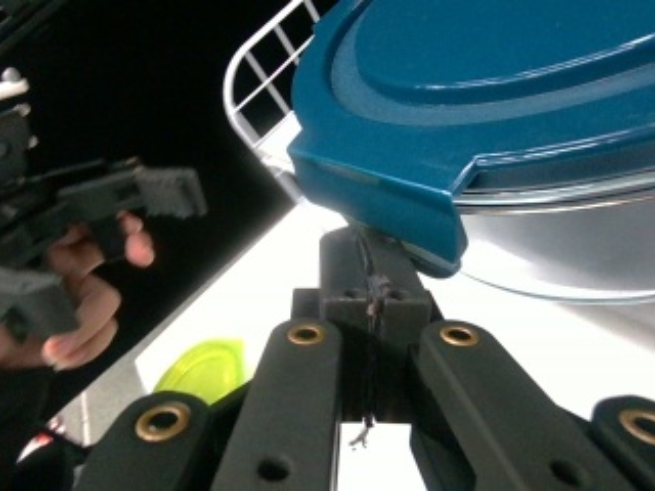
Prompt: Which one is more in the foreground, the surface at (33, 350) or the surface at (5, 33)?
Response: the surface at (33, 350)

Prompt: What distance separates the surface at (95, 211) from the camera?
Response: 24.3 centimetres

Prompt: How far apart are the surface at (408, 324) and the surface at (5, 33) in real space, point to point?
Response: 104.3 centimetres

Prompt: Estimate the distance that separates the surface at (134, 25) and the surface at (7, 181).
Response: 83.4 centimetres

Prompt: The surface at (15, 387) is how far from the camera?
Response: 28.3 centimetres

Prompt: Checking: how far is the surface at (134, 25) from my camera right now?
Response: 89.9 centimetres

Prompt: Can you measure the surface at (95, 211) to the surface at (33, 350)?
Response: 10.8 centimetres

